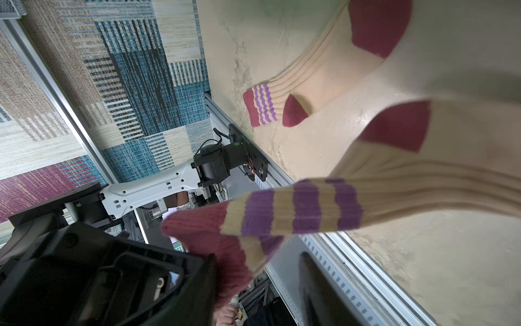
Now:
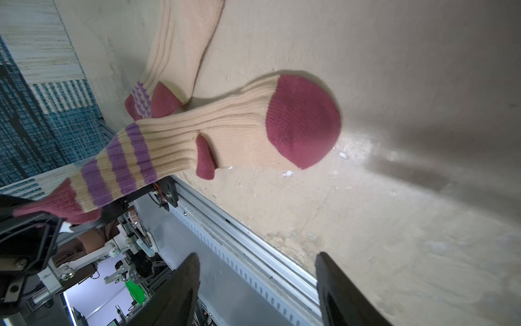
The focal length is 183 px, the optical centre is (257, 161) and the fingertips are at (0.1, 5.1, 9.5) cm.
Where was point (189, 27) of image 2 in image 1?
[340, 69]
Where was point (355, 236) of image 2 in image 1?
[451, 266]
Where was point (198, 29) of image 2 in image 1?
[351, 74]
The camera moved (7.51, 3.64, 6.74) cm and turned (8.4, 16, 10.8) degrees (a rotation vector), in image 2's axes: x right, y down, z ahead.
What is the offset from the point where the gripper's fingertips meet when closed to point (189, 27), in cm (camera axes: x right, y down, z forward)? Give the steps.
In image 1: (340, 69)
Lens distortion: small
Without the rotation = (340, 69) rotated by (-8.4, -16, -10.8) degrees = (268, 98)
Parallax in x = 268 - 189 = 79 px
Pixels from centre = 268 - 257 = 11 px
Depth = (focal length * move right - pixels from centre * move ahead) / parallax = (183 * 7.51 - 11 * 6.74) / 79 = (1374.33 - 74.14) / 79 = 1300.19 / 79 = 16.5 cm
Right of the camera ~ -6.2 cm
Down from the camera ~ -11.2 cm
Offset = (right, down, depth) - fingertips = (-6.2, -11.2, 16.5) - (0.1, 5.1, 9.5) = (-6.3, -16.3, 7.0) cm
Between the fingers? no
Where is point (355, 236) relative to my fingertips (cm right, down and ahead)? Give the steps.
In image 1: (451, 266)
Lens distortion: small
Without the rotation = (451, 266) rotated by (-8.4, -16, -10.8) degrees = (389, 246)
Parallax in x = 389 - 355 = 34 px
Pixels from centre = 389 - 257 = 132 px
Depth = (focal length * move right - pixels from centre * move ahead) / parallax = (183 * 7.51 - 132 * 6.74) / 34 = (1374.33 - 889.68) / 34 = 484.65 / 34 = 14.3 cm
Right of the camera ~ 7.6 cm
Down from the camera ~ 5.5 cm
Offset = (right, down, depth) - fingertips = (7.6, 5.5, 14.3) - (0.1, 5.1, 9.5) = (7.5, 0.4, 4.8) cm
Between the fingers? no
